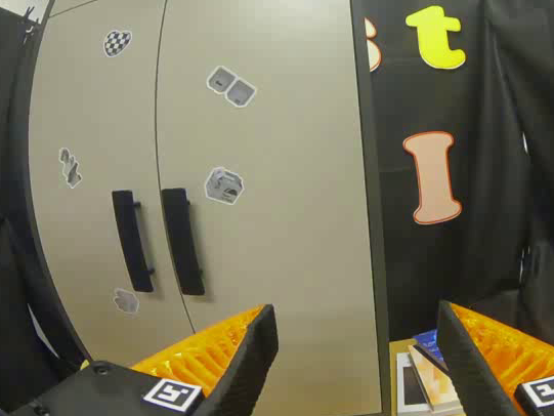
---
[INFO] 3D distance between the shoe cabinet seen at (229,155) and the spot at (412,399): 658 mm
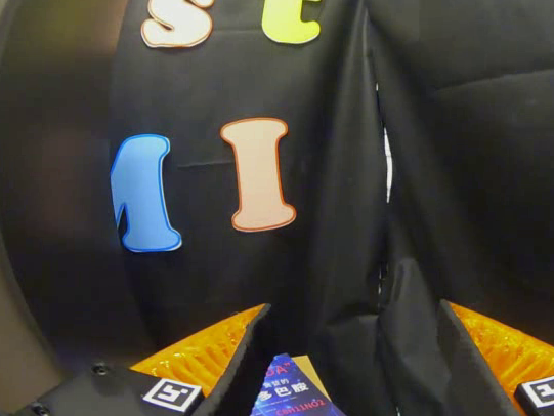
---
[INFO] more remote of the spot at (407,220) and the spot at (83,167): the spot at (407,220)
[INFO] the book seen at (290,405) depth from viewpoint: 489 mm
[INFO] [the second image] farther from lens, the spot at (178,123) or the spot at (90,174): the spot at (178,123)
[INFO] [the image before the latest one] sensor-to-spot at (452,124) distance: 888 mm
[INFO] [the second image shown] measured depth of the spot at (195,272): 841 mm
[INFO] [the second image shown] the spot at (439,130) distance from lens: 549 mm
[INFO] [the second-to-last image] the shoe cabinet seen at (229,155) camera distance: 381 mm
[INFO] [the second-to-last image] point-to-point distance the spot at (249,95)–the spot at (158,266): 274 mm
